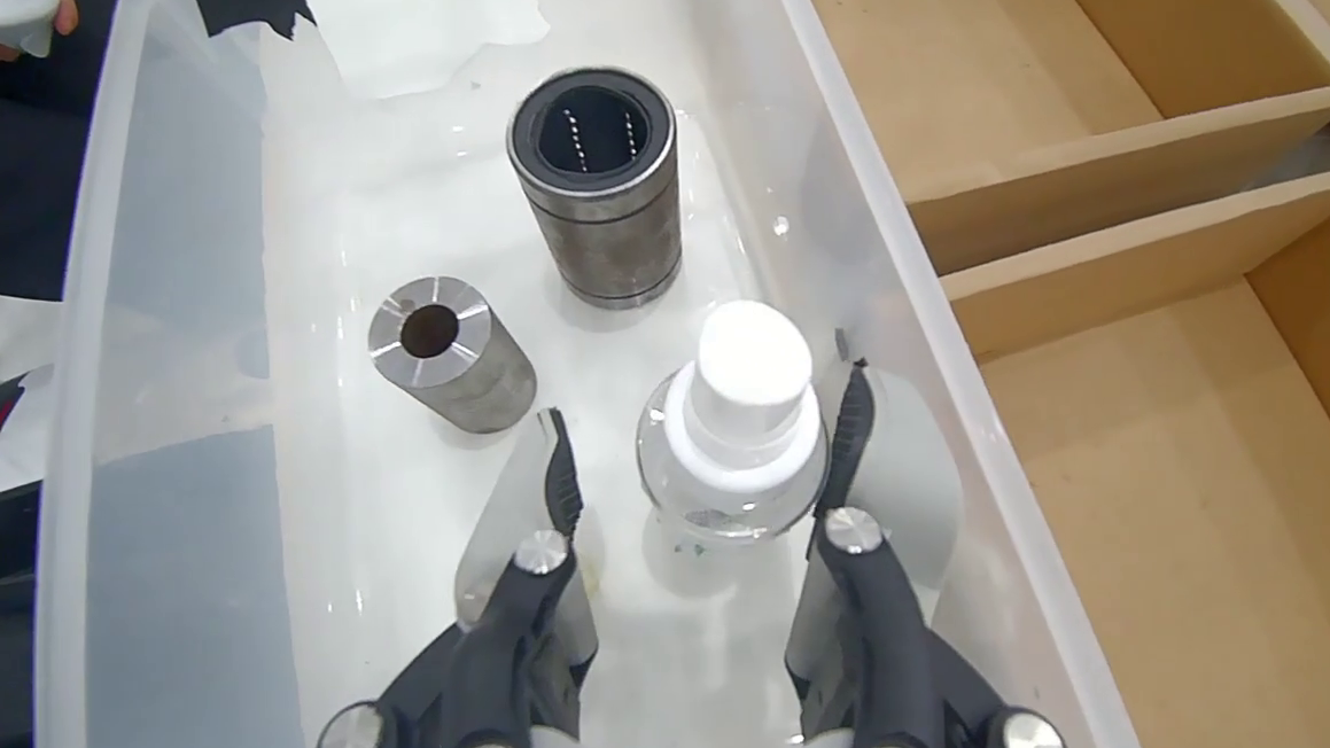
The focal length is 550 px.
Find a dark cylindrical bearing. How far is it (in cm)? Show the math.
Location: (593, 141)
Endpoints: (588, 68), (599, 306)
Size in the image = √((599 − 588)² + (306 − 68)²) = 238 px
Physical size ≈ 8.0 cm
Depth = focal length × physical size ÷ size in the image = 550 × 8.0 ÷ 238 = 18.5 cm
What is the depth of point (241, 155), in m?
0.196
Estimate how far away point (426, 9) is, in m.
0.183
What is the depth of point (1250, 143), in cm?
18.7
